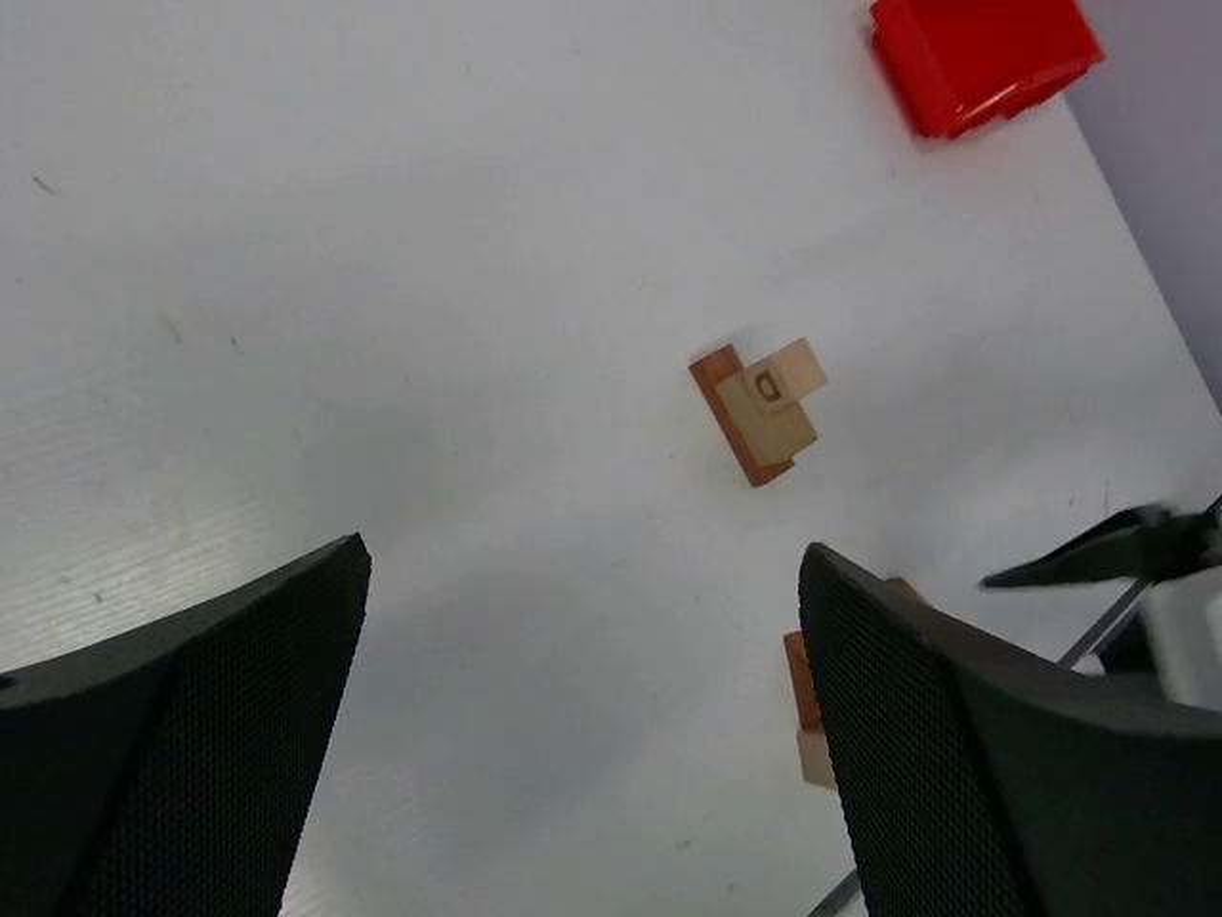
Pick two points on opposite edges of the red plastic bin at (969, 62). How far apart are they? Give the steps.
Actual span ≈ 17.3 cm
Edges: (888, 68), (1087, 68)
Span in the image = 1087 - 888 = 199 px
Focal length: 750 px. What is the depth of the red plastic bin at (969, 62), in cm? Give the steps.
Depth = focal length × actual span / span in the image = 750 × 17.3 / 199 = 65.2 cm
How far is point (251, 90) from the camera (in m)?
0.402
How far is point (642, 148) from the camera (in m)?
0.503
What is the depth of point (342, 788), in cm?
35.2
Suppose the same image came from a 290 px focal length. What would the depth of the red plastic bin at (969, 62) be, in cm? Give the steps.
Depth = focal length × actual span / span in the image = 290 × 17.3 / 199 = 25.2 cm
